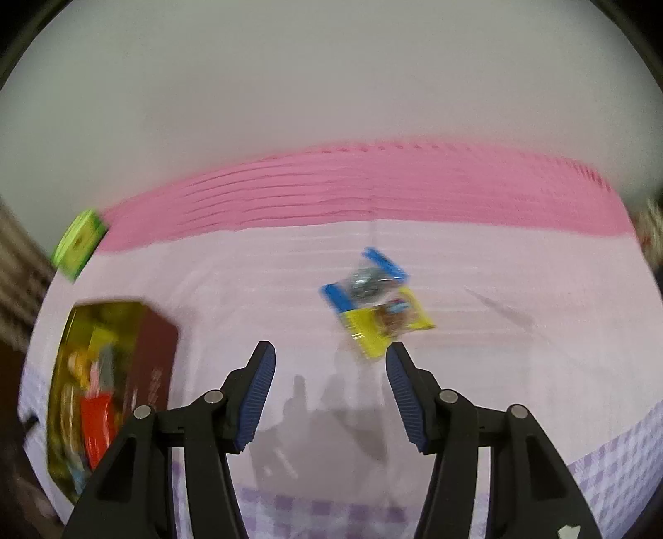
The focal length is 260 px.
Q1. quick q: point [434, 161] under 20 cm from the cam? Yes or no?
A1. No.

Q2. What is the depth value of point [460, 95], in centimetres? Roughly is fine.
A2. 27 cm.

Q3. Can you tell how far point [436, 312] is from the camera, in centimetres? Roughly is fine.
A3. 21 cm.

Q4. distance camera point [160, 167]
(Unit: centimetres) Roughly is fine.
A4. 39 cm.

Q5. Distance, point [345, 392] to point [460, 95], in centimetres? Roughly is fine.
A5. 41 cm.

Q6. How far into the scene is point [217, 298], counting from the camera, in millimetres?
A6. 257 mm.

